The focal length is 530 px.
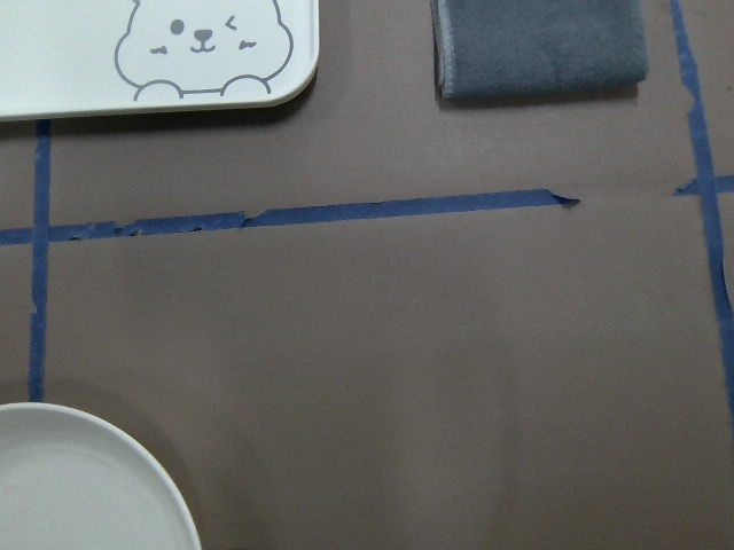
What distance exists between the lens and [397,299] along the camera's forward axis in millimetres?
306

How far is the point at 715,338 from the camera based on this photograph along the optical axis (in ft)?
0.963

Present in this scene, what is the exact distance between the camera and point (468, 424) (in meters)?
0.295

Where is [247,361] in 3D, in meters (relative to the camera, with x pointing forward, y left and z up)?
(0.306, 0.070, -0.051)

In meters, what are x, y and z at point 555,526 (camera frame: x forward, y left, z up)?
(0.285, -0.101, -0.136)

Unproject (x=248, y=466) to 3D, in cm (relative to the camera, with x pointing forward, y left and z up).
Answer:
(29.8, 6.7, -10.9)

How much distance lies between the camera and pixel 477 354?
0.982 feet

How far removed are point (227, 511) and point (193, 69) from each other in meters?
0.264

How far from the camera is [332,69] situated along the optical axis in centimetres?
32.8

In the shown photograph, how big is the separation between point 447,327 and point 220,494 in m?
0.158

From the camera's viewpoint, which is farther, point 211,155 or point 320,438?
point 211,155

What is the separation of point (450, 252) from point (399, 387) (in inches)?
3.26

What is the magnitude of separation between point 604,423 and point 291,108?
25.7 centimetres

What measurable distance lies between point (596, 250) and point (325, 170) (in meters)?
0.165

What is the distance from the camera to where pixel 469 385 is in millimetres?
297

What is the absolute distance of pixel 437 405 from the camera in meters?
0.297

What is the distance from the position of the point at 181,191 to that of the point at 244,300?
0.078 meters

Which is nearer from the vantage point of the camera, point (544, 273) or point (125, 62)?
point (544, 273)

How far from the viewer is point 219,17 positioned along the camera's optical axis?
334 mm

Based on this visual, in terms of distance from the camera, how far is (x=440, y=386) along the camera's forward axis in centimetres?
29.8
